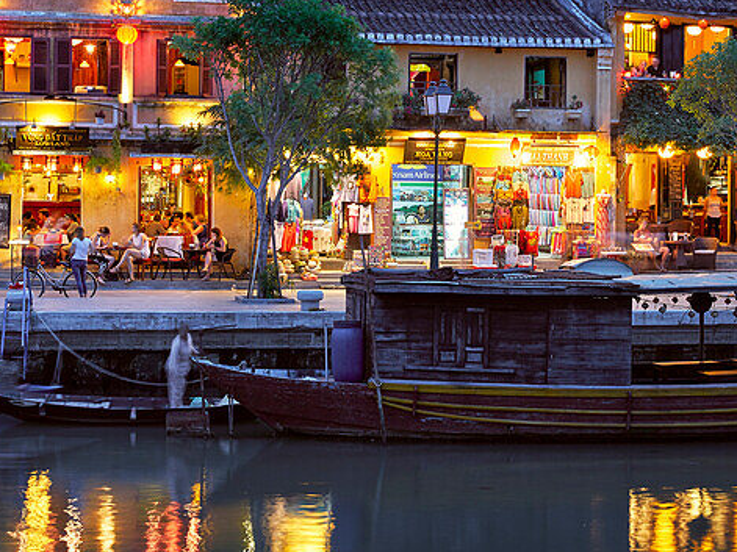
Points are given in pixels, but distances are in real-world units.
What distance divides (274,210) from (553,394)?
369 inches

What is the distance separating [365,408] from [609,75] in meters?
18.3

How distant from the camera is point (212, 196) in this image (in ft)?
106

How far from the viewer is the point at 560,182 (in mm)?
35434

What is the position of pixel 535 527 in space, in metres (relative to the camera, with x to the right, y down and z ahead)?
(1.69, 2.55, 15.50)

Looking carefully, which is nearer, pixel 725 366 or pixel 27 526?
pixel 27 526

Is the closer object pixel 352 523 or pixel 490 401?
pixel 352 523

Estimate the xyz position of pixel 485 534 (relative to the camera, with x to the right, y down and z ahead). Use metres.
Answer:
(1.17, 2.56, 15.23)

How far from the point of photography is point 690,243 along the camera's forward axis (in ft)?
106

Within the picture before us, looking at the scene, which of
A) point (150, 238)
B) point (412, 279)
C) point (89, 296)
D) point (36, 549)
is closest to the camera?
point (36, 549)

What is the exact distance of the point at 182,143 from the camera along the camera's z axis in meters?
31.8

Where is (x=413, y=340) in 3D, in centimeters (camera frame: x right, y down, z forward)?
(57, 81, 1929)

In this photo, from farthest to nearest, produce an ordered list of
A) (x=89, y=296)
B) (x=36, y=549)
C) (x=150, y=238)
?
(x=150, y=238)
(x=89, y=296)
(x=36, y=549)

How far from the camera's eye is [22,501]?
16.3 metres

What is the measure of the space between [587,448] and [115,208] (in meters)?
15.7

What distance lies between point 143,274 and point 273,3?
314 inches

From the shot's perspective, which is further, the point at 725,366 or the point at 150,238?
the point at 150,238

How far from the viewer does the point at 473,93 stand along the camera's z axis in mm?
34733

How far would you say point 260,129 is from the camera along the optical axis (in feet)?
84.1

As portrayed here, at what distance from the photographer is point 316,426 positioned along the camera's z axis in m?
19.5

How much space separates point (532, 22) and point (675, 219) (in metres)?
5.81

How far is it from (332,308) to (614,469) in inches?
303

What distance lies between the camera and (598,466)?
60.7ft
